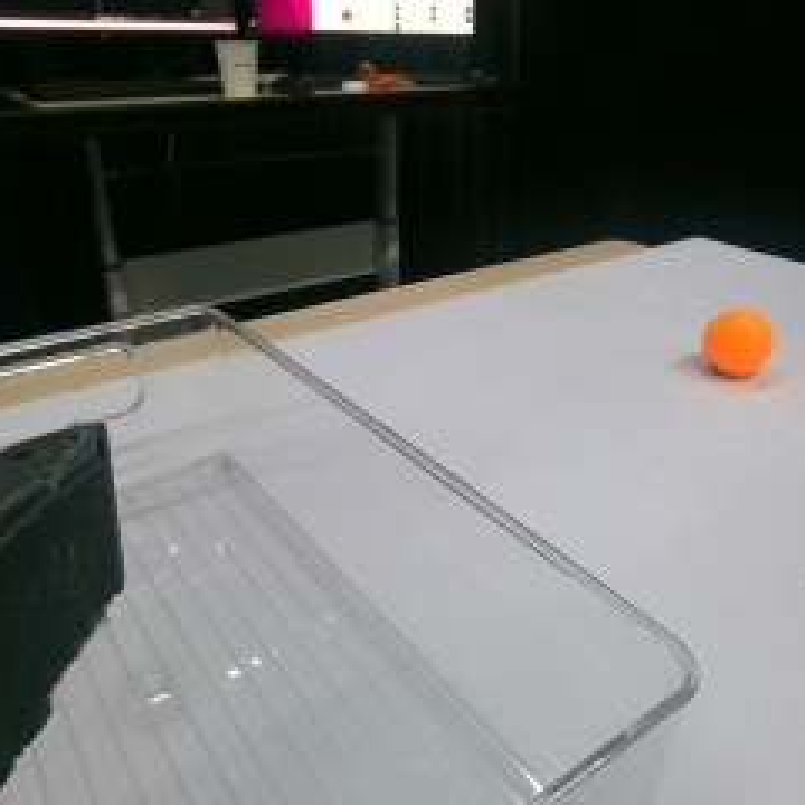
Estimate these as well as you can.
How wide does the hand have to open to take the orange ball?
1.6 in
